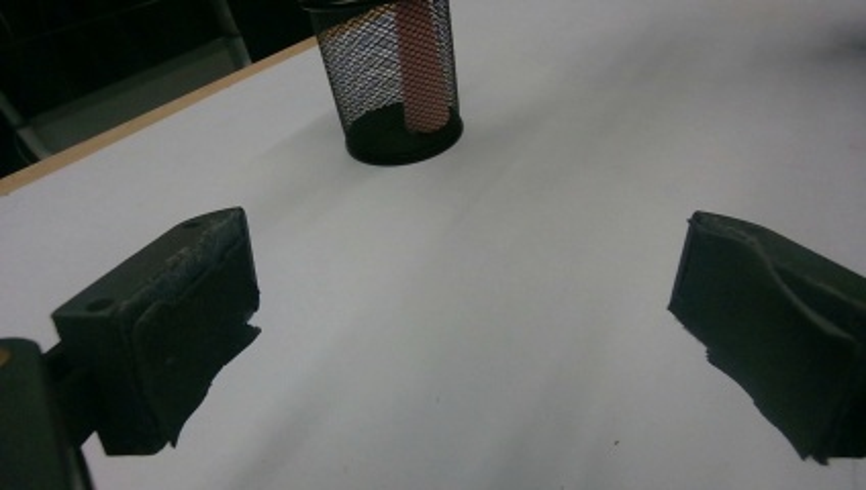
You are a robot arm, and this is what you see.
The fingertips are 0.065 m off the tabletop.
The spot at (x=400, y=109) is 0.032 m above the tabletop.
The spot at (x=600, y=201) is 0.000 m above the tabletop.
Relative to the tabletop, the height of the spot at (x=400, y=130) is 0.019 m.
